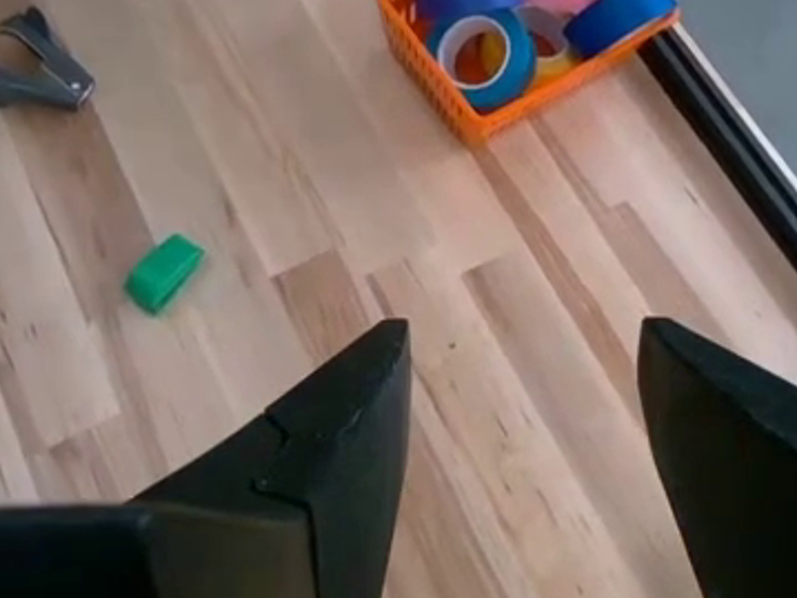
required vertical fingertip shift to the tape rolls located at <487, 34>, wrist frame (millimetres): 13 up
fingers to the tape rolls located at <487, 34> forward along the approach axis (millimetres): 314
